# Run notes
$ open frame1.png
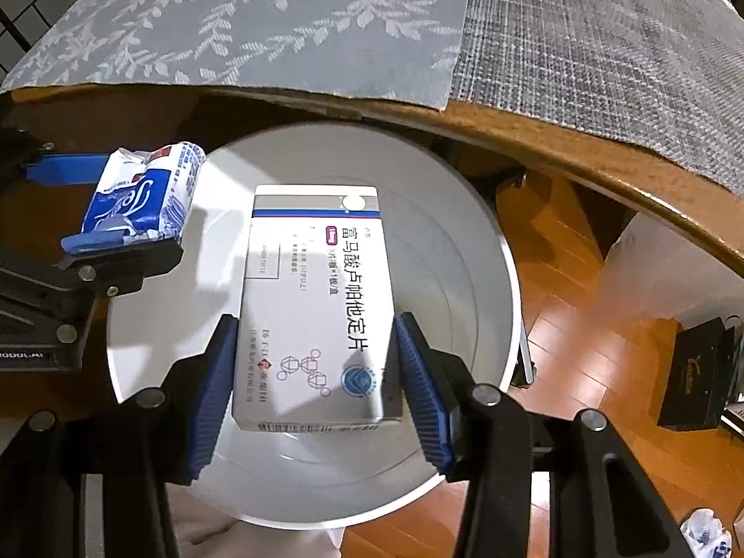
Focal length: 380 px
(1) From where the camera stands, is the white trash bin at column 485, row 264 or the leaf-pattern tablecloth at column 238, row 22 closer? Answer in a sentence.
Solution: Weighing the white trash bin at column 485, row 264 against the leaf-pattern tablecloth at column 238, row 22 for camera distance, the nearer is the leaf-pattern tablecloth.
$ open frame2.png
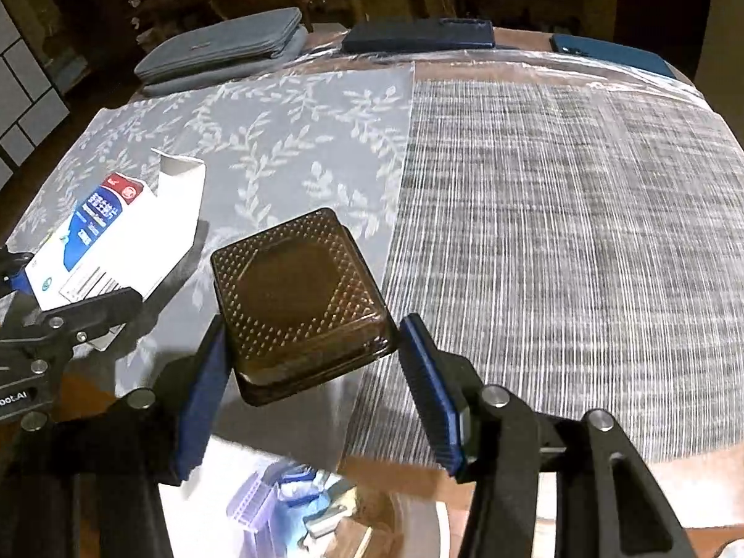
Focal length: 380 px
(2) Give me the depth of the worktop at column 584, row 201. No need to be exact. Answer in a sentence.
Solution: The picture puts the worktop at column 584, row 201 at a depth of 19 centimeters.
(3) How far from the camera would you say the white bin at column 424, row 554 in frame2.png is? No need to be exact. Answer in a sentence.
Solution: Judging by eye, the white bin at column 424, row 554 in frame2.png is 11 centimeters from the camera.
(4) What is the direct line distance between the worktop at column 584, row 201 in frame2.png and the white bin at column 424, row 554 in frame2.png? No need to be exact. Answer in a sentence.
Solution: Measured in 3D, the distance from the worktop at column 584, row 201 in frame2.png to the white bin at column 424, row 554 in frame2.png is 21 centimeters.
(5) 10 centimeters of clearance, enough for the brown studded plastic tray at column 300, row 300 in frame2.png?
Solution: yes
